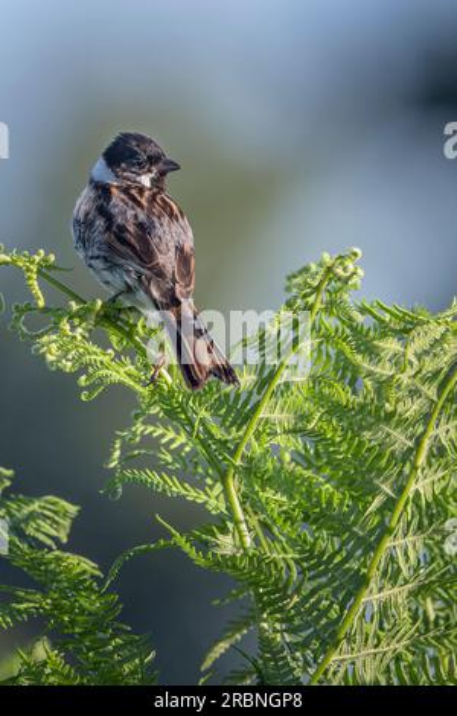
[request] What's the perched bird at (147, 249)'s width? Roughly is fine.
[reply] 0.06 metres
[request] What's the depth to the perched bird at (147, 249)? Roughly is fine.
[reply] 0.95 metres
